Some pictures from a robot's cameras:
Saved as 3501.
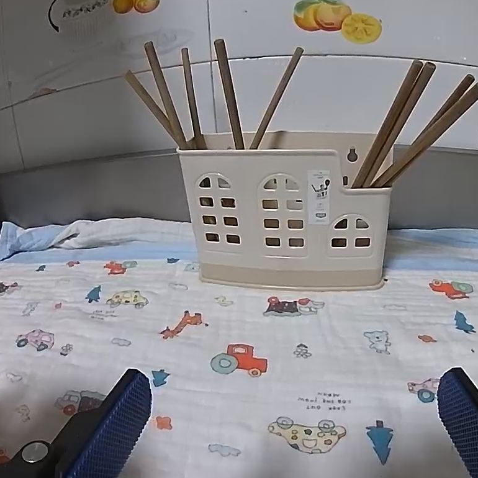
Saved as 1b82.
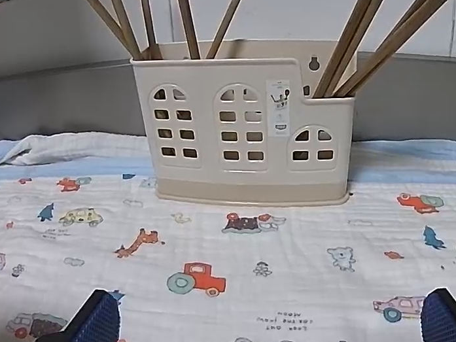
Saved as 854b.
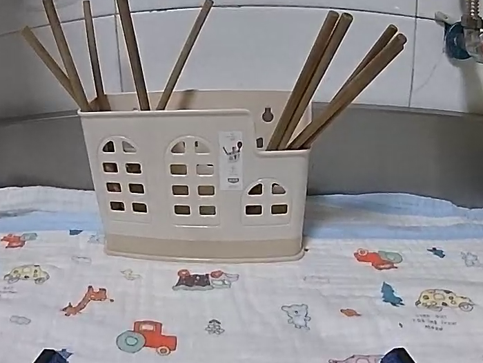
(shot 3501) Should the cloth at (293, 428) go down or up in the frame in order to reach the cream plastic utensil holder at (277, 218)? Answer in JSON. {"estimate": "up"}
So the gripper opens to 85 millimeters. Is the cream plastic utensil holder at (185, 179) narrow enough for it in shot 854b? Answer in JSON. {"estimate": false}
